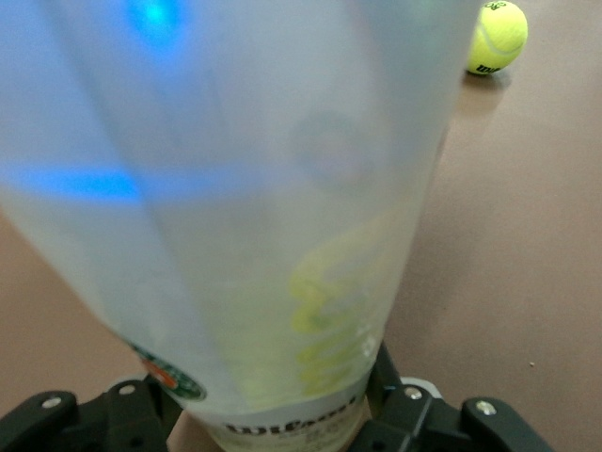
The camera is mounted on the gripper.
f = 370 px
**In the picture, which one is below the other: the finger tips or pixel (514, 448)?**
Pixel (514, 448).

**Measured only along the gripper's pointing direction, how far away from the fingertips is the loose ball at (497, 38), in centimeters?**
20.8 cm.

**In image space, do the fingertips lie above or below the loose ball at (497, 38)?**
Below.

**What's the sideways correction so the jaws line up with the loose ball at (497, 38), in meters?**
Right 0.198 m.

